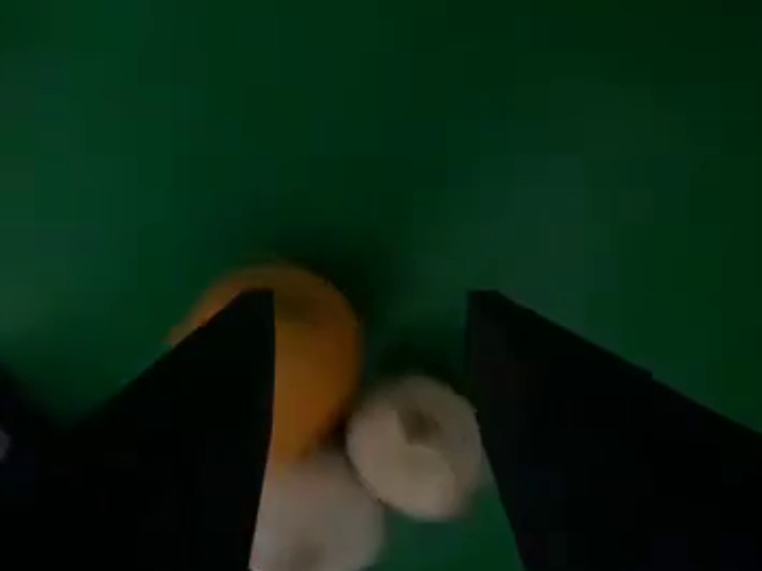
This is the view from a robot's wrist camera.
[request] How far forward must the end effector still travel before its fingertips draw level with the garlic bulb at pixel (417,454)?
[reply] 8.2 cm
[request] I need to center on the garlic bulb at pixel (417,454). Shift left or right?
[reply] Right
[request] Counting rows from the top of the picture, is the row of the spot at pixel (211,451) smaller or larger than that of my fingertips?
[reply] Larger
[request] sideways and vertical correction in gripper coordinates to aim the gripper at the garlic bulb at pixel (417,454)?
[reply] 2.2 cm right, 9.3 cm down
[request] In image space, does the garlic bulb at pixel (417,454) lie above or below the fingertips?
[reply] Below
